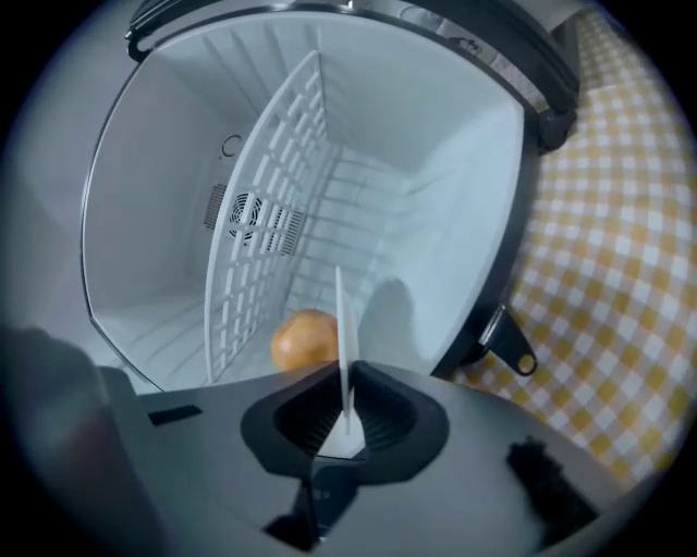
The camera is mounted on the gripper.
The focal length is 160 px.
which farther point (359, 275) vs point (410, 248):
point (359, 275)
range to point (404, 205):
24.3 cm
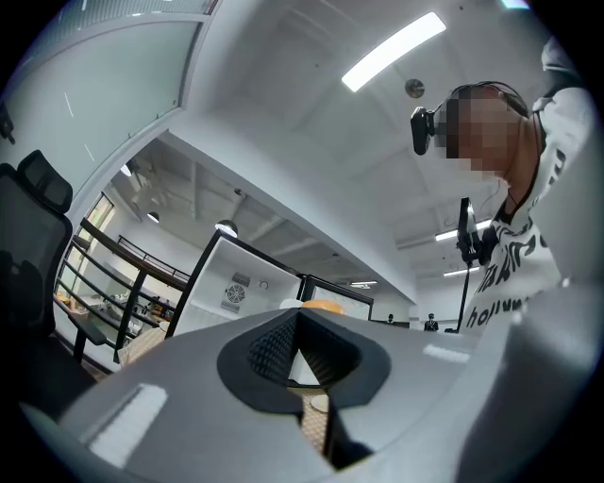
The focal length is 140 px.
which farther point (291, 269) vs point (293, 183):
point (293, 183)
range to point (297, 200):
181.5 cm
